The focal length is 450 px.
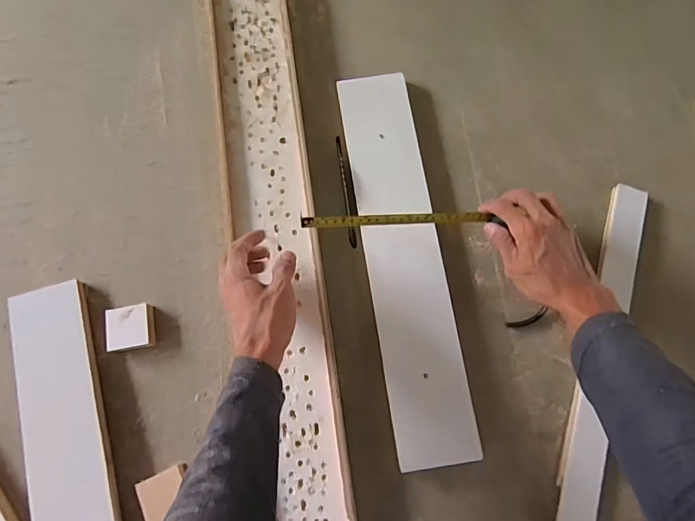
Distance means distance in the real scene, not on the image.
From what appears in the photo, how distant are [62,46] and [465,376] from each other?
0.729 meters

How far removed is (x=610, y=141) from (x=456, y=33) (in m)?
0.264

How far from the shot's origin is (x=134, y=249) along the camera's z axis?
588mm

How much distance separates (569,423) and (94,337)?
0.573 meters

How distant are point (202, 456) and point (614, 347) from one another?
1.193 feet

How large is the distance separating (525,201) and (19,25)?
76.3cm

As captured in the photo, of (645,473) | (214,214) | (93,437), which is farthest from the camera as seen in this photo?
(214,214)

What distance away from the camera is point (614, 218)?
1.867ft

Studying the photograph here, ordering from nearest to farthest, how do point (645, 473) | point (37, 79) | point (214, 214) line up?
point (645, 473) → point (214, 214) → point (37, 79)

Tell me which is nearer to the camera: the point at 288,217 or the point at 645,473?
the point at 645,473

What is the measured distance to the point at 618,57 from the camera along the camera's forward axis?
64.1 cm

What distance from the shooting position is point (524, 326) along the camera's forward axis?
1.786 ft

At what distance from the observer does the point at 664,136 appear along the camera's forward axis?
1.975 feet

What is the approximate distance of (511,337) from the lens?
0.544 meters

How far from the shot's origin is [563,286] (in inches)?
17.62

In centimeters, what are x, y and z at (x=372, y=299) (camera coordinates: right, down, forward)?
(3.0, 4.7, 54.9)

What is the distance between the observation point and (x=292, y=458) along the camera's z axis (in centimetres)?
50.1

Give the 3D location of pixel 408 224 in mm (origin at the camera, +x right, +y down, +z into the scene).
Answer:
(73, -43, 541)

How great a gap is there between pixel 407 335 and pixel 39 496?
438 millimetres

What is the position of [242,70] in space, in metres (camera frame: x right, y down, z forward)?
(-0.146, -0.263, 0.619)

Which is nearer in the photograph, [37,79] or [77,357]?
[77,357]

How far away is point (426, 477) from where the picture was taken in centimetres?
50.5
